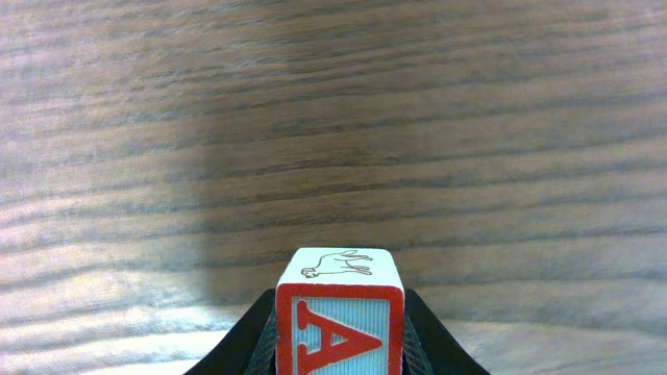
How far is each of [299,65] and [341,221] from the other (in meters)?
0.050

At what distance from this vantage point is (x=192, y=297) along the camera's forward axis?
4.30 inches

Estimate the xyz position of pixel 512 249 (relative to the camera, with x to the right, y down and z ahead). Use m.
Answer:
(0.057, 0.020, 0.109)

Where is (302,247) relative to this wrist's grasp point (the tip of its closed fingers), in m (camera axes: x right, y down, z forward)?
(-0.010, -0.015, 0.013)

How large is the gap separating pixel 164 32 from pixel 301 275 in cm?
8.4

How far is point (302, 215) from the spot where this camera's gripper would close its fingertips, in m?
0.030

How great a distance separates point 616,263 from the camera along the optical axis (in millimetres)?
110

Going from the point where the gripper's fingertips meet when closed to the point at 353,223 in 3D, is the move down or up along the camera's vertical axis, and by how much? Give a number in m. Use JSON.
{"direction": "up", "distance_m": 0.023}

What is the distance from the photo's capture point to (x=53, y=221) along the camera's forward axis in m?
0.107

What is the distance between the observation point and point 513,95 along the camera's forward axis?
10.4 centimetres

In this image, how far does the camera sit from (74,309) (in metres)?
0.109

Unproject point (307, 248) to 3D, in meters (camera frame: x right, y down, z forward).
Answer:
(-0.009, 0.019, 0.107)

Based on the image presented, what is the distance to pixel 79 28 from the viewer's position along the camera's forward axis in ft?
0.332

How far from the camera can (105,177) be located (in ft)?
0.346

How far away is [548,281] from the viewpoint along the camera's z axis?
0.361 ft

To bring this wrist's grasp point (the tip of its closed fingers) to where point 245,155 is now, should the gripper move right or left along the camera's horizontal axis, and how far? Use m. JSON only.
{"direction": "left", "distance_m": 0.027}

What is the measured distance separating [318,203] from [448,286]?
0.050 meters

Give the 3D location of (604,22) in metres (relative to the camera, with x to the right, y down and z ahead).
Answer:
(0.082, -0.051, 0.103)

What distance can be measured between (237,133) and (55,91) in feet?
0.187

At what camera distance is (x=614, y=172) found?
0.107 meters

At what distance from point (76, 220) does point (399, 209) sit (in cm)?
10.3

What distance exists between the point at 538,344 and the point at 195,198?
122 millimetres
